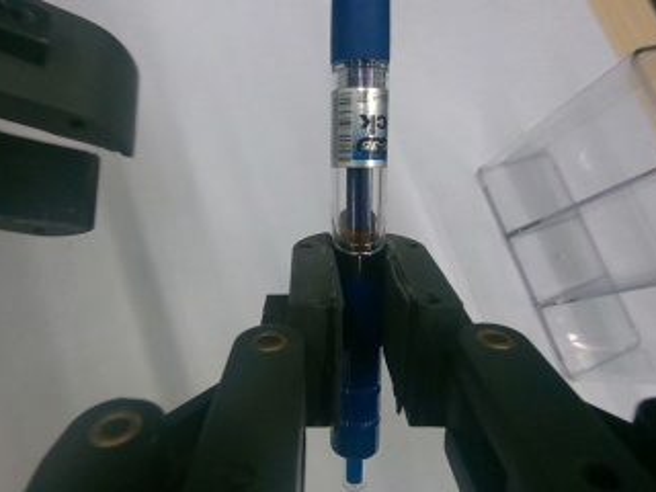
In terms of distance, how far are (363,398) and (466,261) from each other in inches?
6.24

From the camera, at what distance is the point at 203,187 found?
0.215m

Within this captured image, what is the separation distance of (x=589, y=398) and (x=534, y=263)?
0.078 m

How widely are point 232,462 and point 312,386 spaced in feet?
0.095

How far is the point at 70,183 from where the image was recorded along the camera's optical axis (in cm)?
10.9

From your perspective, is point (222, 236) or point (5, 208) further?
point (222, 236)

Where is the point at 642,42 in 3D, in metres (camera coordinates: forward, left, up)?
(0.358, -0.249, 0.162)

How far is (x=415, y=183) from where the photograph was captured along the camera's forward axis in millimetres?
247

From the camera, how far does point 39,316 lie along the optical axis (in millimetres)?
182

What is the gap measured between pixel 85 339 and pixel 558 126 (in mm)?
226

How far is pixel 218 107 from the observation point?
0.750ft

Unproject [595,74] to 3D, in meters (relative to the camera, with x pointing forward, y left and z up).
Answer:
(0.307, -0.182, 0.117)

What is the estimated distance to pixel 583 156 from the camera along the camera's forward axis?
0.632ft

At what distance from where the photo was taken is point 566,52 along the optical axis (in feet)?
1.003

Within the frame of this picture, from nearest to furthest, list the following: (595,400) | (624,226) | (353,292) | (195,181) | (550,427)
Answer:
1. (550,427)
2. (353,292)
3. (624,226)
4. (195,181)
5. (595,400)

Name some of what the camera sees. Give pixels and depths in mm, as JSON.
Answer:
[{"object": "pen", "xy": [359, 113], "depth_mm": 89}, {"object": "organizer", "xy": [618, 236], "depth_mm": 188}]

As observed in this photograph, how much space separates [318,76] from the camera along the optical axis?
0.249 metres

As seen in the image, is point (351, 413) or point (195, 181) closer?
point (351, 413)
